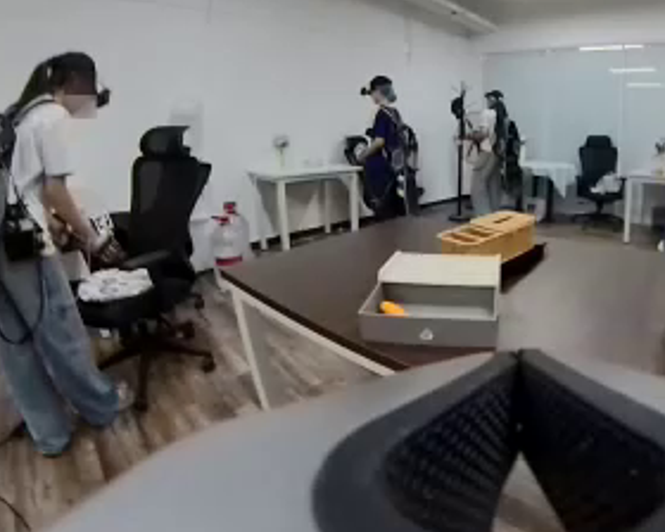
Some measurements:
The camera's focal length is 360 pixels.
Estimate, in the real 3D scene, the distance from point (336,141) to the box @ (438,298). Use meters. About 3.271 m, straight-line.
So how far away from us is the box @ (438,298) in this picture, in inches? The camera is 28.1 in from the box @ (438,298).
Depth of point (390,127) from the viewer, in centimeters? About 270.2 cm.
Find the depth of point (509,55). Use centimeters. I'd estimate 379.6 cm.
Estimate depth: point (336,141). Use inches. 145.4 in, roughly.
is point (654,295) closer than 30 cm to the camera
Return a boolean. False
